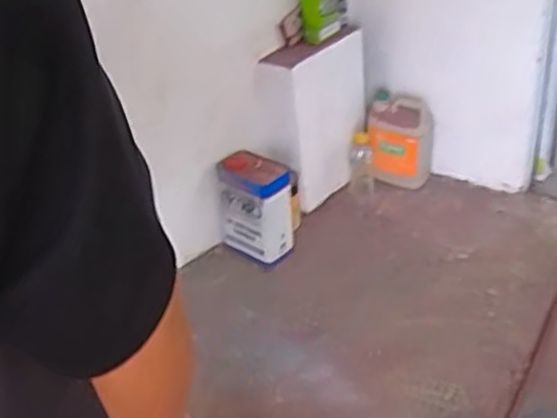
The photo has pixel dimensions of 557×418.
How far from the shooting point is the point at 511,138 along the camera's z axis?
6.424 feet

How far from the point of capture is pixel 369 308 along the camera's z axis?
5.331ft

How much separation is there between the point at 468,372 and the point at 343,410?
10.84 inches

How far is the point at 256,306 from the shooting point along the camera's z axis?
1.678 meters

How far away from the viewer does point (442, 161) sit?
6.806 feet

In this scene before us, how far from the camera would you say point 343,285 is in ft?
5.573

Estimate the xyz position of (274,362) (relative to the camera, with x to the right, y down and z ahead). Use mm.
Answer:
(-10, 345, 1525)

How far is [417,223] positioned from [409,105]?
13.83 inches

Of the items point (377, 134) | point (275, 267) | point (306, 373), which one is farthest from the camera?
point (377, 134)

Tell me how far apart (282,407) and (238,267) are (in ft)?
1.546

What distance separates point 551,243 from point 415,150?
43.8 centimetres

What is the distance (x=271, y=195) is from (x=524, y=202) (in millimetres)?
750

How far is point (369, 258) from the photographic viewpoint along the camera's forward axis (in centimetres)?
176.6

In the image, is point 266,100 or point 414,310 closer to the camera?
point 414,310

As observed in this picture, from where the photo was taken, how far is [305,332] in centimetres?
158.3

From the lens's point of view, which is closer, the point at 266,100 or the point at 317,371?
the point at 317,371

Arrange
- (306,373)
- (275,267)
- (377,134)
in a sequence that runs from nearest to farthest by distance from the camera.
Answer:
(306,373) → (275,267) → (377,134)

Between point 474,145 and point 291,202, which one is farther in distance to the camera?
point 474,145

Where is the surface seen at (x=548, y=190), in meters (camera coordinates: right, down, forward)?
(0.757, -0.051, 1.934)

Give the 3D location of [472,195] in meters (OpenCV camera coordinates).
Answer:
(0.560, -0.039, 1.986)

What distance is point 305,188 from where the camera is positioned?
73.81 inches

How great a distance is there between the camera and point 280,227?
174.1cm

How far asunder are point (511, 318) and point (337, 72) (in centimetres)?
78.6
